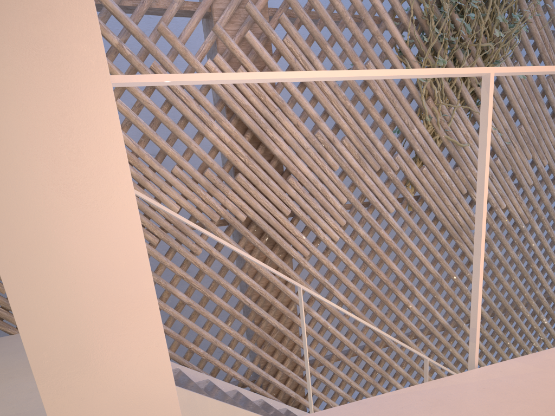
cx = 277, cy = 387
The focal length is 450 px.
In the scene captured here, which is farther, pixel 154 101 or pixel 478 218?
pixel 154 101

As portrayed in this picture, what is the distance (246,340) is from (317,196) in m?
0.74

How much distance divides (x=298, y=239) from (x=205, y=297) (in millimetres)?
519

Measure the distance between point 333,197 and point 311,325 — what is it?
0.62 m

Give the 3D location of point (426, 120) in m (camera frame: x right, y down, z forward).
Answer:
(0.75, -1.34, 2.23)

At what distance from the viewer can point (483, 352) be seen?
294 centimetres

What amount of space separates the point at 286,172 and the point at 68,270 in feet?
5.88

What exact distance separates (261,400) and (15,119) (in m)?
1.81

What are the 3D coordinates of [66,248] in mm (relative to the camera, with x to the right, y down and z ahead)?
(-221, -145, 468)

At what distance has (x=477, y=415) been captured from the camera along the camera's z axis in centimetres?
68

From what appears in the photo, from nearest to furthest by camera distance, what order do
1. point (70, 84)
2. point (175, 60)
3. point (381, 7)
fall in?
1. point (70, 84)
2. point (381, 7)
3. point (175, 60)

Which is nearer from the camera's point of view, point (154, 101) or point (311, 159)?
point (311, 159)

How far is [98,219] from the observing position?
469mm

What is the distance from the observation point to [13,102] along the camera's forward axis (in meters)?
0.42

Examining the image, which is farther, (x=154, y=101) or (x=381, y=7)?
(x=154, y=101)

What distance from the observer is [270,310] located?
2.19 m

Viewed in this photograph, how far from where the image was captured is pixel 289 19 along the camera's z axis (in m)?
1.80

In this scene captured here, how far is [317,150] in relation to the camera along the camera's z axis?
2.01 metres

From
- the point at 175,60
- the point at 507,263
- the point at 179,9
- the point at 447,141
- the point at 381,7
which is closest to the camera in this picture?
the point at 179,9

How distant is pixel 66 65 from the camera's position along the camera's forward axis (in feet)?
1.38

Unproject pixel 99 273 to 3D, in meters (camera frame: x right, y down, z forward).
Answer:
(-0.19, -0.12, 0.49)

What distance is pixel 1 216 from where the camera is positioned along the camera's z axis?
0.44m

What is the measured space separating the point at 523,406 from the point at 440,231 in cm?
215
